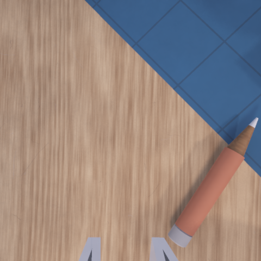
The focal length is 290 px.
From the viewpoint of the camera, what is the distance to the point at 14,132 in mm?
258

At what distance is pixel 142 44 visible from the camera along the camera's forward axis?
25.2 centimetres

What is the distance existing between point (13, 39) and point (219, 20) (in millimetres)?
179

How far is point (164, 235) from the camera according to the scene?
247mm

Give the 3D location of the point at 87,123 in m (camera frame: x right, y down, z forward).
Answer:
(-0.038, -0.006, 0.254)

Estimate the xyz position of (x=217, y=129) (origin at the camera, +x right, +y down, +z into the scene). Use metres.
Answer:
(0.069, -0.001, 0.246)

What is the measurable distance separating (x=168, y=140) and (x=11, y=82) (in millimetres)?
150

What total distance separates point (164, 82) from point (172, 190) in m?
0.089

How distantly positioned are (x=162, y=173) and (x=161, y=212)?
3.2cm

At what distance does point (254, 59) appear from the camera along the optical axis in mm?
246

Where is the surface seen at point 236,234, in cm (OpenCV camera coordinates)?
(8.4, 8.3, 24.4)

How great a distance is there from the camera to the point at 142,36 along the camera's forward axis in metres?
0.252

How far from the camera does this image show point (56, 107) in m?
0.256

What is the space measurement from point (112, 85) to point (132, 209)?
10.7 centimetres

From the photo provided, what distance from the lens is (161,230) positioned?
248 millimetres

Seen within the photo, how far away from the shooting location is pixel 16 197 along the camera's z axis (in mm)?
257

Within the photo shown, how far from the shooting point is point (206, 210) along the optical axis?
231 millimetres
